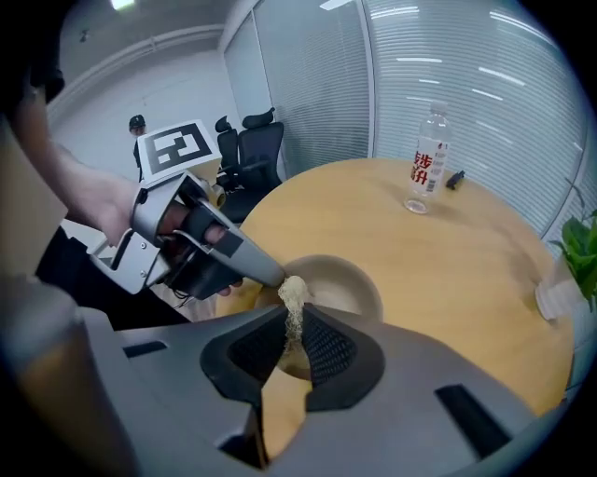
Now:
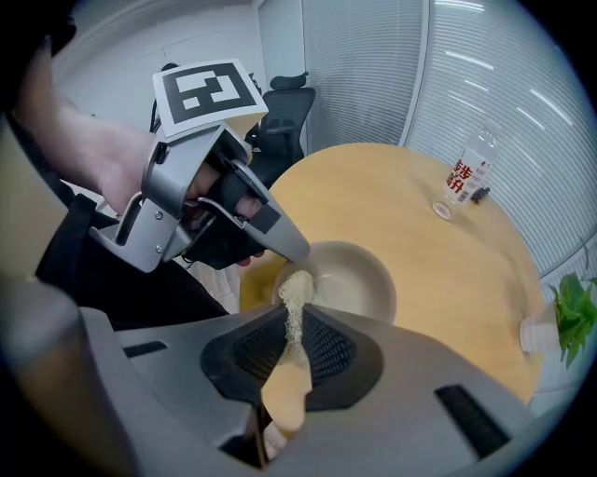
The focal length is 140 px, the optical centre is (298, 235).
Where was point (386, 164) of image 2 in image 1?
[355, 177]
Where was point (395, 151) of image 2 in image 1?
[360, 163]
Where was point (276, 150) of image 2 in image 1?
[255, 184]
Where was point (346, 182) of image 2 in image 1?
[316, 202]
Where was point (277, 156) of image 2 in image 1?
[257, 190]
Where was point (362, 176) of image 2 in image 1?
[331, 193]
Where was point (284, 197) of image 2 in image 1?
[259, 225]
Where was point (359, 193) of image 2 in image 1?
[329, 209]
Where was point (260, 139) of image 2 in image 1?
[240, 176]
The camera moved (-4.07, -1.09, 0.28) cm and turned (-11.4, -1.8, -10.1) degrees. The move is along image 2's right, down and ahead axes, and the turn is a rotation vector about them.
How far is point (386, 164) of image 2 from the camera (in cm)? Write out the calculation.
Same point in image 1: (355, 177)
Lens distortion: too large to triangulate
Estimated depth ≈ 37.8 cm
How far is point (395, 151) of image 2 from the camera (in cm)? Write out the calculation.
Same point in image 1: (360, 163)
Lens distortion: too large to triangulate
Estimated depth ≈ 45.6 cm
